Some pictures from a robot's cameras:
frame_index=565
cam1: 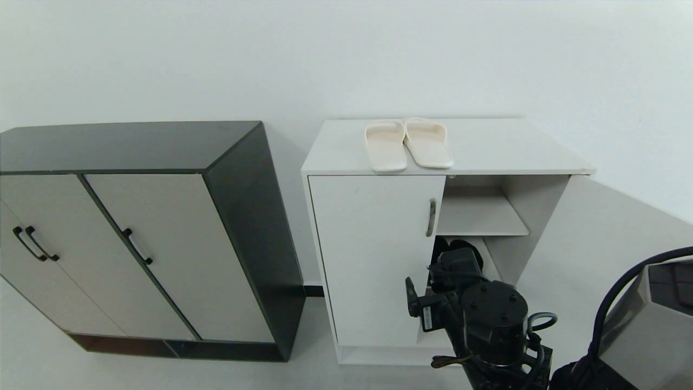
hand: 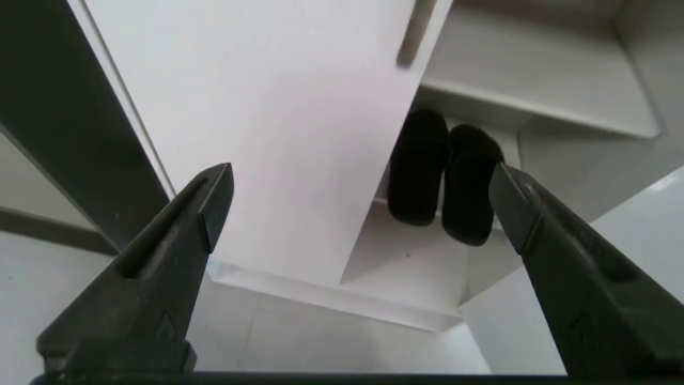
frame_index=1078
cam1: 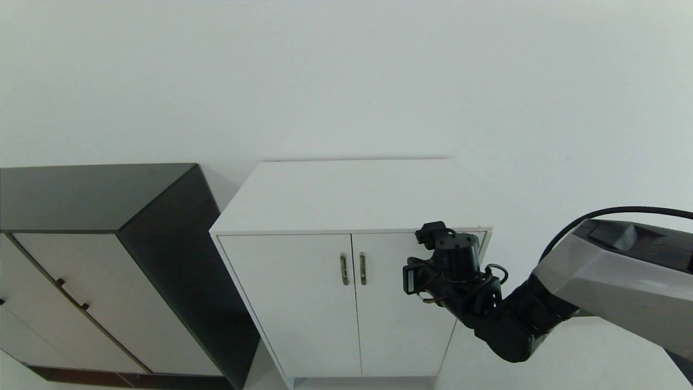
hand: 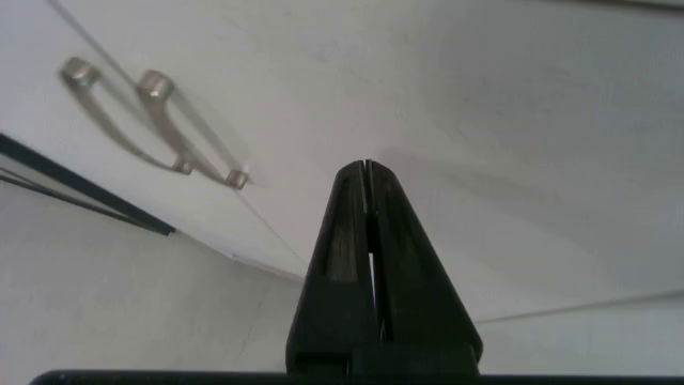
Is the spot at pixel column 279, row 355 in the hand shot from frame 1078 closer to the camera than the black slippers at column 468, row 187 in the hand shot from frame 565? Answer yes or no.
No
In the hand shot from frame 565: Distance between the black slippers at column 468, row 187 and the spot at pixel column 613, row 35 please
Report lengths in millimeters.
258
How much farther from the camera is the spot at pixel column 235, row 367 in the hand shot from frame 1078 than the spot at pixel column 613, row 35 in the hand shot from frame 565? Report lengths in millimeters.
351
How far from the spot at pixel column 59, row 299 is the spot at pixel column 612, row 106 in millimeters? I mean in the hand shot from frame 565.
1006
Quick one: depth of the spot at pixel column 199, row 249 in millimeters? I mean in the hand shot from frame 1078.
898
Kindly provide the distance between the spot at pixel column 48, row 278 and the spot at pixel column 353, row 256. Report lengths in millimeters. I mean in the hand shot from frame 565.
665
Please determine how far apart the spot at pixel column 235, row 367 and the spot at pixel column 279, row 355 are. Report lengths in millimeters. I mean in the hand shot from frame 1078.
107
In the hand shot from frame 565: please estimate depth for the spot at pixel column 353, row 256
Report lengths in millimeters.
682
